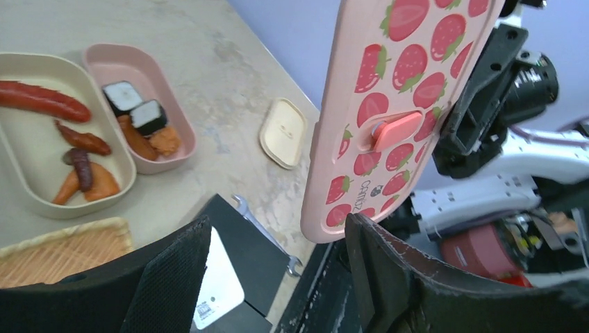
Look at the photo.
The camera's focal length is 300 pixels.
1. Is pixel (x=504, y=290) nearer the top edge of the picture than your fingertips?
no
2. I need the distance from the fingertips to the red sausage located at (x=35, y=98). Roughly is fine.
35 cm
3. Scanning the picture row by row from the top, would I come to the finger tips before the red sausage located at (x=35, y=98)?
no
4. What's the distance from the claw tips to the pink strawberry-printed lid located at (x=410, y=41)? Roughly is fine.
11 cm
